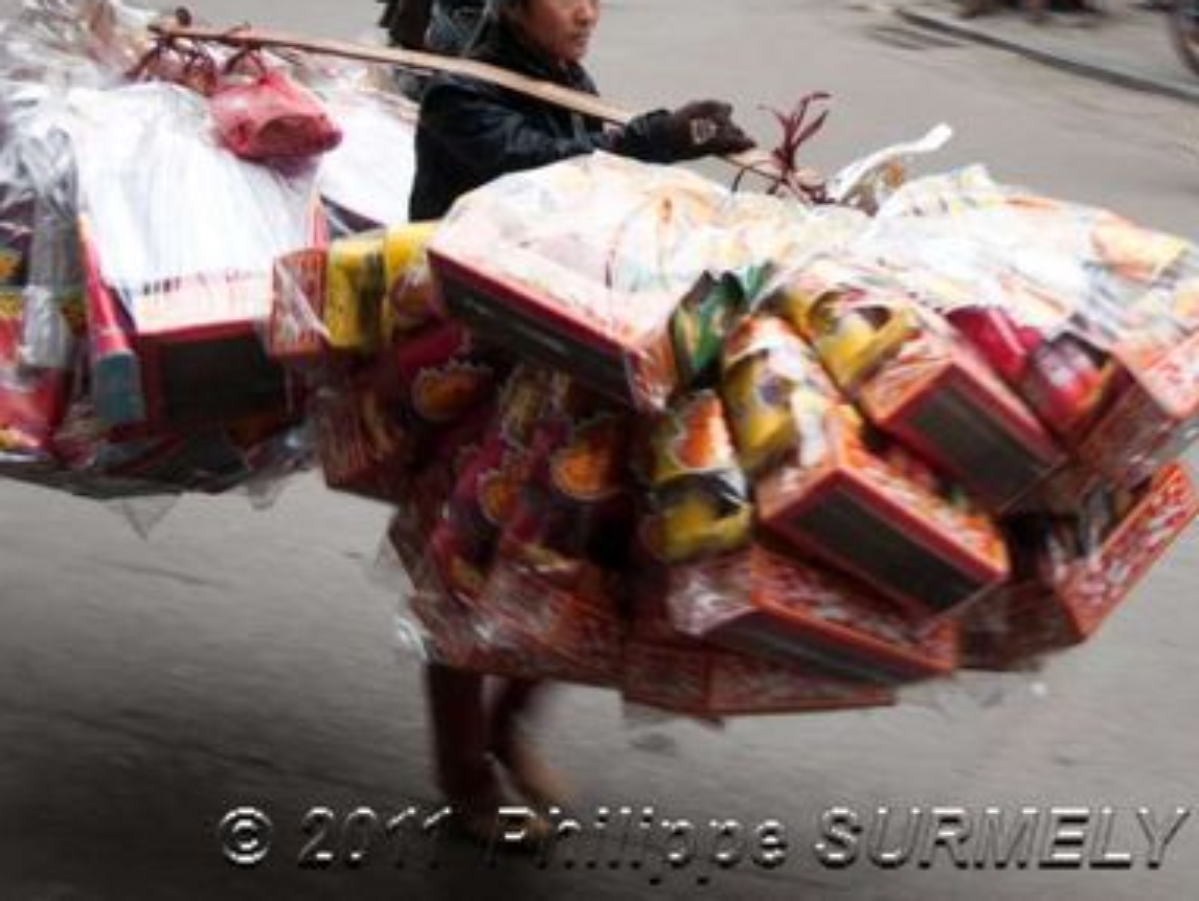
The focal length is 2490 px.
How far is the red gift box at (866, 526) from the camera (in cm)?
295.5
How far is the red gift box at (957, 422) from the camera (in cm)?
298.6
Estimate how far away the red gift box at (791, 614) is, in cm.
301.0
